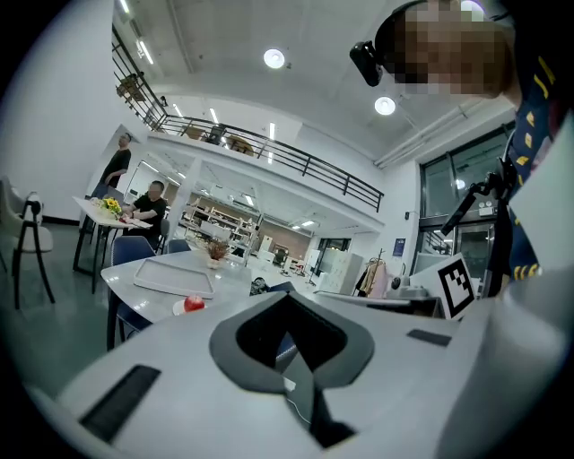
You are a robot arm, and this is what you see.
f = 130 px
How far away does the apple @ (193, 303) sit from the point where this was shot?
Depth: 40 centimeters.

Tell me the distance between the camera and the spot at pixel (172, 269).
Looks like 64 centimeters.

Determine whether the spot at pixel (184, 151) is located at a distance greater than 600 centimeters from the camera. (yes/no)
No.

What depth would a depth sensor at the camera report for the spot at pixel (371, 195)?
Roughly 374 centimeters from the viewpoint.

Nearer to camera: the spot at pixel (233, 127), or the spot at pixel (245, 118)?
The spot at pixel (233, 127) is the nearer one.

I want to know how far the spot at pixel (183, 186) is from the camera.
It's roughly 277 centimeters from the lens.

